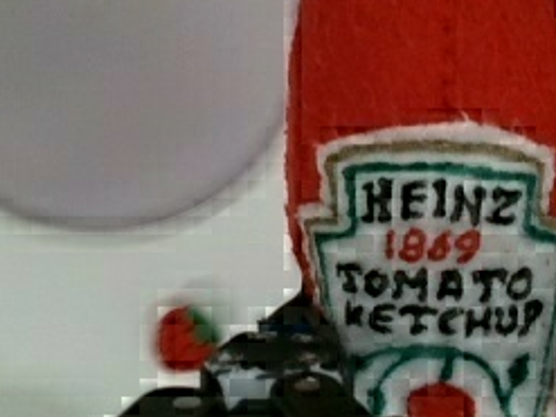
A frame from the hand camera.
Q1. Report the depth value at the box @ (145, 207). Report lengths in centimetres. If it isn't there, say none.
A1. none

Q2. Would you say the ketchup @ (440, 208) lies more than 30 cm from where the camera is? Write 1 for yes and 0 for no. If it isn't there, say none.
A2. 0

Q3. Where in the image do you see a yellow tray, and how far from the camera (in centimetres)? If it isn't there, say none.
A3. none

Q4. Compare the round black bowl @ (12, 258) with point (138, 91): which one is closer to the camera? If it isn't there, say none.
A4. none

